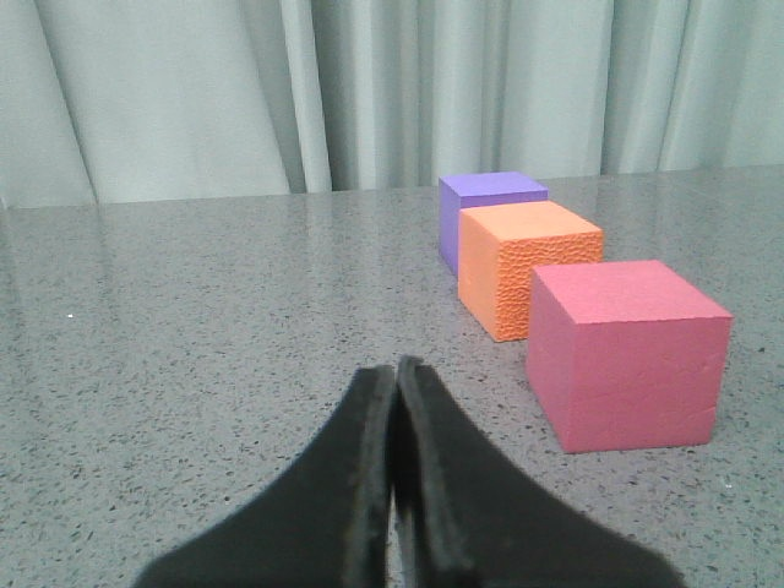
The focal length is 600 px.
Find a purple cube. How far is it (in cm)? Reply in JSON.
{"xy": [467, 190], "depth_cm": 40.5}
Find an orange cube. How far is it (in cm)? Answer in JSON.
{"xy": [507, 239], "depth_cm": 30.9}
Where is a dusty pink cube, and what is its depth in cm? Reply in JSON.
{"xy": [625, 364], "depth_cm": 22.9}
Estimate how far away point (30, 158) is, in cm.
60.0
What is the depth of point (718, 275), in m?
0.408
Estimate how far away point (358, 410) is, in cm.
9.8
